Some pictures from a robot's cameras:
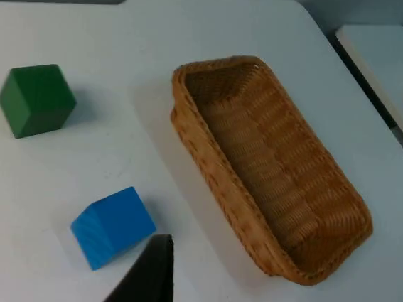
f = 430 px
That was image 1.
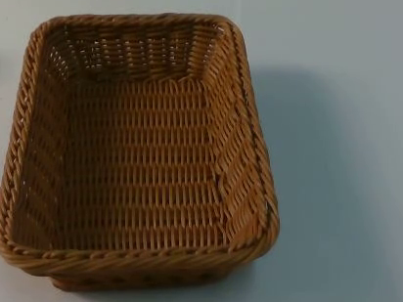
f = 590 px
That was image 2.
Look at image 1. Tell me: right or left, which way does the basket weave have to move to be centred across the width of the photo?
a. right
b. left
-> b
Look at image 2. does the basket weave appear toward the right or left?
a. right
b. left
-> b
